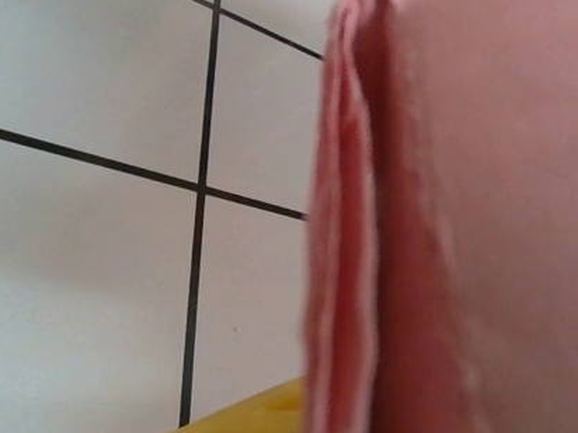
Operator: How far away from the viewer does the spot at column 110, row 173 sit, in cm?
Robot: Approx. 21.4 cm
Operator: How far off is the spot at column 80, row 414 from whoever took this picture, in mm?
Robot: Approx. 180 mm
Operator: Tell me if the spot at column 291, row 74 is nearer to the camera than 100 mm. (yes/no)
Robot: No
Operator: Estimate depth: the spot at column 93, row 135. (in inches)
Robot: Approx. 8.5 in
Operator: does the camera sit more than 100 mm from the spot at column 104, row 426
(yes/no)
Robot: Yes
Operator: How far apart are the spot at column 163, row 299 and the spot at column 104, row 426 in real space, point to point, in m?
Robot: Approx. 0.047 m
